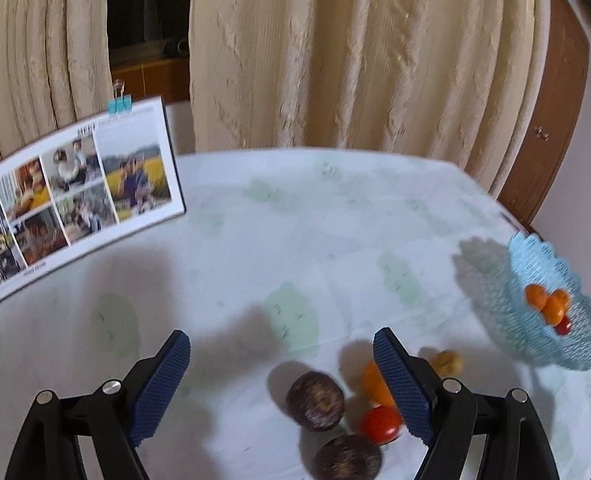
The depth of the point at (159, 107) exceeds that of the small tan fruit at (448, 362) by 65 mm.
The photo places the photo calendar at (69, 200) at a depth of 199 mm.
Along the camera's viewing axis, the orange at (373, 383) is 151 mm out.
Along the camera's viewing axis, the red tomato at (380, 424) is 132 mm out.
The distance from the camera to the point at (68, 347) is 150 mm.
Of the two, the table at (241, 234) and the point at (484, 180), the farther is the point at (484, 180).
